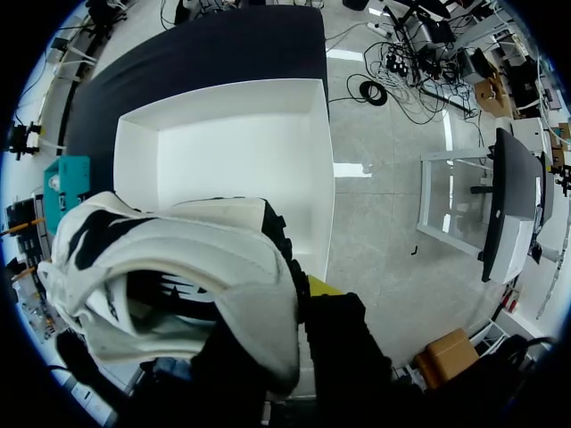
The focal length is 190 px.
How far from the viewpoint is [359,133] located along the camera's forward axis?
3.550 ft

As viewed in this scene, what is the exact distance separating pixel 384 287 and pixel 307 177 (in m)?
1.322

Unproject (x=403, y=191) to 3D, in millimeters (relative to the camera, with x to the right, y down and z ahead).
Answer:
(773, -113, 1139)

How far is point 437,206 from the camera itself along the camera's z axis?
1.094 metres

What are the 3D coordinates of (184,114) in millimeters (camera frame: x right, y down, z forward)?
(-212, -183, 292)

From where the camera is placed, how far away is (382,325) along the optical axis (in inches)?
52.45

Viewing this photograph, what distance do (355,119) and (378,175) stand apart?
1.282ft

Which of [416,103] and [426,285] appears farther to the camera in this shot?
[426,285]

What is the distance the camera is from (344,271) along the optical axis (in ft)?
3.992

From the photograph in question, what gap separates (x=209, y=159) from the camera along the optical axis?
362 mm

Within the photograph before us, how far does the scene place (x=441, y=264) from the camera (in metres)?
1.234

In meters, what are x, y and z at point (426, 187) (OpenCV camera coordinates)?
(0.940, -0.140, 1.074)

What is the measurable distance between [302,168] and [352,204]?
2.844 feet

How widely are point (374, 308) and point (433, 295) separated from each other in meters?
0.687

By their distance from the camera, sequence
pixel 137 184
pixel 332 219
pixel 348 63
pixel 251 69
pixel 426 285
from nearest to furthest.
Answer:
pixel 332 219, pixel 137 184, pixel 251 69, pixel 348 63, pixel 426 285

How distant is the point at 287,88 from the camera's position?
238mm

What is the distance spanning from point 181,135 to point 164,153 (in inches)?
2.48

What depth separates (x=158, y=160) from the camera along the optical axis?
359 millimetres

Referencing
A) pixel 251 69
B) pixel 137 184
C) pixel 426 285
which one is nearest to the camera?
pixel 137 184

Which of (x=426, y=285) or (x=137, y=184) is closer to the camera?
(x=137, y=184)

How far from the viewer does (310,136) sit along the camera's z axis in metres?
0.347

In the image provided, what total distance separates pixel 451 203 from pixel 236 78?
1552mm
